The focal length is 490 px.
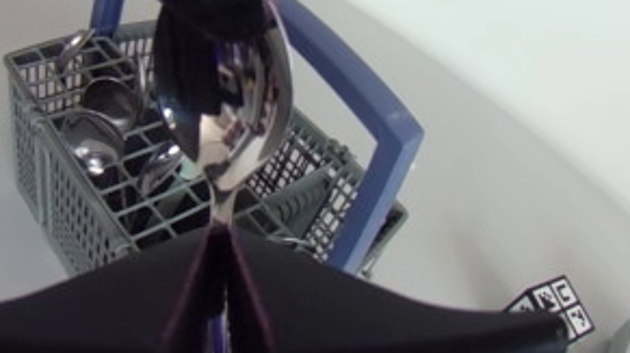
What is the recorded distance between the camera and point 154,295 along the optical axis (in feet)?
0.207

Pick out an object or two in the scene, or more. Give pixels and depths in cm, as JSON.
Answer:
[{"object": "spoon", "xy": [219, 113], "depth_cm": 10.4}]

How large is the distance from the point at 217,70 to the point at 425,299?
35.0 cm

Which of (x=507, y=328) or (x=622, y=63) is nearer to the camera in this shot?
(x=507, y=328)

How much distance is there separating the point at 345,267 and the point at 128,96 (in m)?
0.132

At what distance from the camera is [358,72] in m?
0.182

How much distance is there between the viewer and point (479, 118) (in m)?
0.663

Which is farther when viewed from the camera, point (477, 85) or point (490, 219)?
point (477, 85)

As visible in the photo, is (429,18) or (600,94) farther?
(429,18)

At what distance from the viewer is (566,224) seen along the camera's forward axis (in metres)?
0.565

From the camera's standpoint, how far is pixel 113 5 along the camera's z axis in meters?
0.278

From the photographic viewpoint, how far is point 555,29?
62.5 cm

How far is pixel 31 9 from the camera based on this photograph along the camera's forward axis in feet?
1.559

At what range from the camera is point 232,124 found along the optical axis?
0.105 metres

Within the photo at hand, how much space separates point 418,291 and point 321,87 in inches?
10.58

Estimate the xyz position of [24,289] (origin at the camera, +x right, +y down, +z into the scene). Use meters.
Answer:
(-0.184, 0.080, 0.276)

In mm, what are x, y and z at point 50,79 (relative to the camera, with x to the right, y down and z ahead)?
(-153, -55, 253)

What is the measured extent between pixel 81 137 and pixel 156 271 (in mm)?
178
